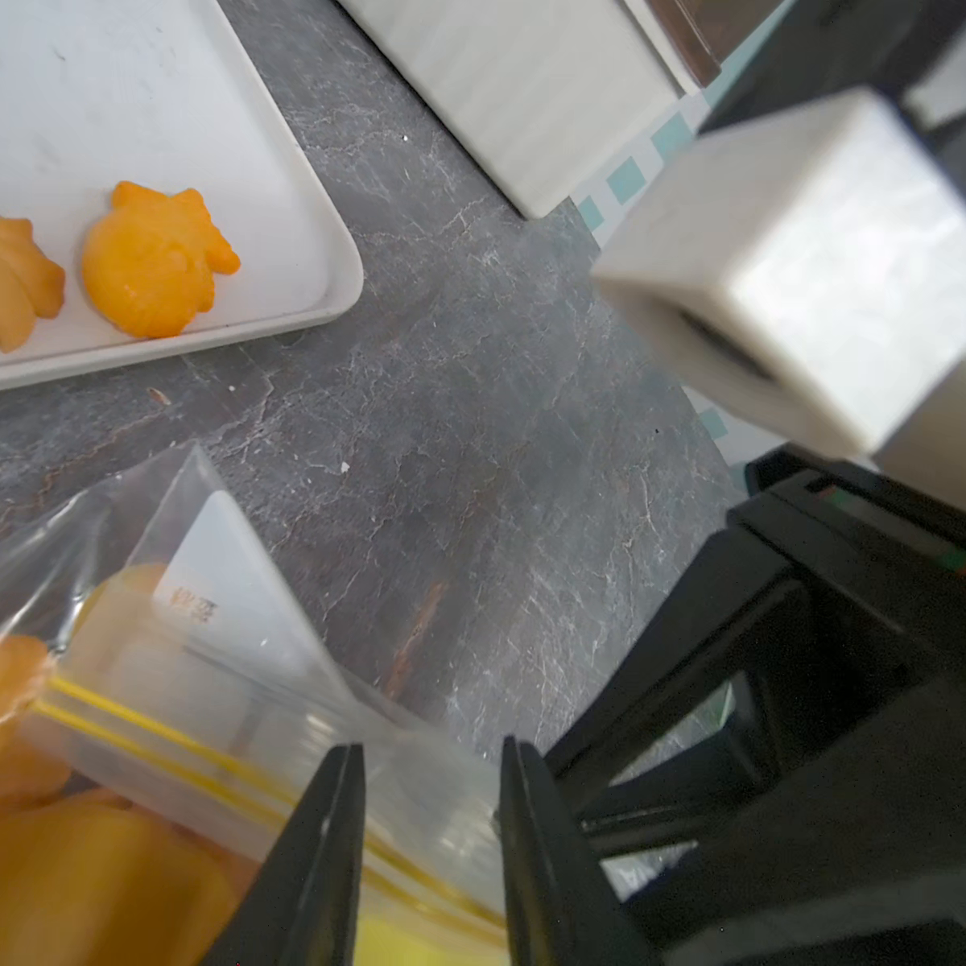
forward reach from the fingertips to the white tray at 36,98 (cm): 14.1
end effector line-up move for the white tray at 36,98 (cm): 12.4 to the left and 10.9 up
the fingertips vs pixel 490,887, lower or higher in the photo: higher
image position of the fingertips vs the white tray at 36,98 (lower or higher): lower
